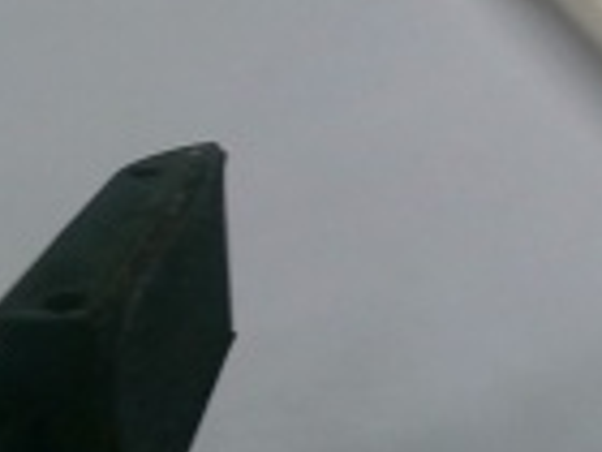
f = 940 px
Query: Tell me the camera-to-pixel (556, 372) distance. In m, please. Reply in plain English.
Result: Maybe 0.186m.
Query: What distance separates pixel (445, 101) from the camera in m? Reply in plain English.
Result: Pixel (445, 101) sits about 0.233m away.
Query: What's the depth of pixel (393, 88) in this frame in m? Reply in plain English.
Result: About 0.236m.
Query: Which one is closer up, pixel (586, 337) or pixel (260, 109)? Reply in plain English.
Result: Pixel (586, 337) is closer.
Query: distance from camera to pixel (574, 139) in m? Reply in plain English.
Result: It's 0.225m away.
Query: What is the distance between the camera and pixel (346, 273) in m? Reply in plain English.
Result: The camera is 0.202m from pixel (346, 273).
